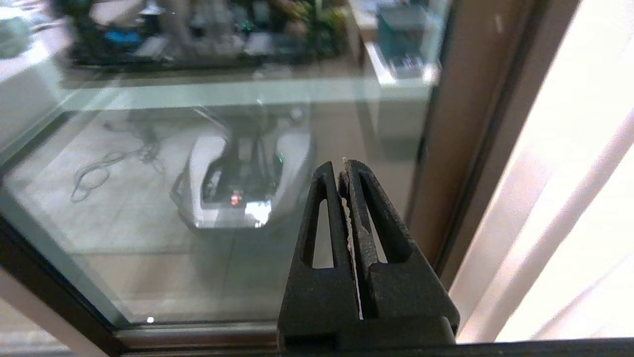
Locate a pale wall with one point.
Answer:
(569, 198)

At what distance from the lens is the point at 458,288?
74.6cm

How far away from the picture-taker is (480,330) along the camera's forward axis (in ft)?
2.34
